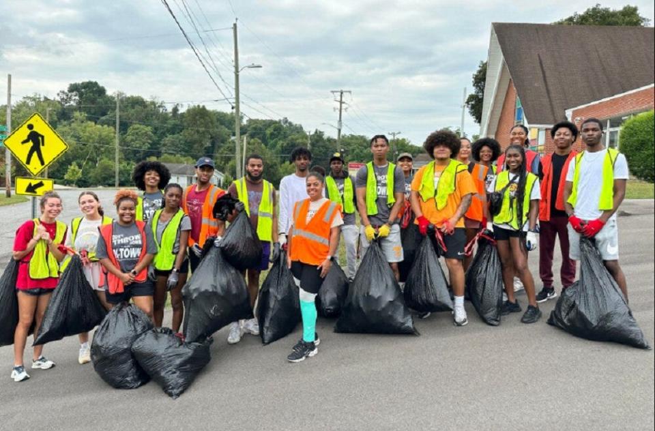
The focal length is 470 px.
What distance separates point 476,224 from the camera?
4.55 meters

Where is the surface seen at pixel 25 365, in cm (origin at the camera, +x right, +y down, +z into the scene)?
(-254, 126, 398)

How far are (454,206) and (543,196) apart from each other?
98 cm

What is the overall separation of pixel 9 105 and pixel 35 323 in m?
30.0

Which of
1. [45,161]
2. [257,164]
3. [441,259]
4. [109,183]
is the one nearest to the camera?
[257,164]

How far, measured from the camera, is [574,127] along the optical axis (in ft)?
14.3

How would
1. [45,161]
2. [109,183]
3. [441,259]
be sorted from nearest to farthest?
[45,161] → [441,259] → [109,183]

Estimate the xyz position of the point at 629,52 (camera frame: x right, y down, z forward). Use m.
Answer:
(0.86, -0.47, 1.36)

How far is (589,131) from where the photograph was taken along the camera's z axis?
3.51 meters

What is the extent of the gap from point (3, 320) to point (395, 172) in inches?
136

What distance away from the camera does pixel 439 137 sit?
4285 millimetres

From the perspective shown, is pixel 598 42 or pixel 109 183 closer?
pixel 598 42

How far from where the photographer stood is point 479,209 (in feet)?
14.8

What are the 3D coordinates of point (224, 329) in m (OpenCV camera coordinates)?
(-1.00, 1.10, 4.58)

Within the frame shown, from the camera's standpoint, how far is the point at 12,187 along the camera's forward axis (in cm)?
3928

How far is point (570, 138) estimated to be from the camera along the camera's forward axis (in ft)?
14.5

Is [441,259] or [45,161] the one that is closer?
[45,161]

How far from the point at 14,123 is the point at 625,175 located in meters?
60.1

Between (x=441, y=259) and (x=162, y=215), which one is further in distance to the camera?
(x=441, y=259)

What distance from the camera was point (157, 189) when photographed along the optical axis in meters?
4.45

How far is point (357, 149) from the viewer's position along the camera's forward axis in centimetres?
6106

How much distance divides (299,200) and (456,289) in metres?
1.70

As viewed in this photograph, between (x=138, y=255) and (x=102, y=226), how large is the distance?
14.1 inches
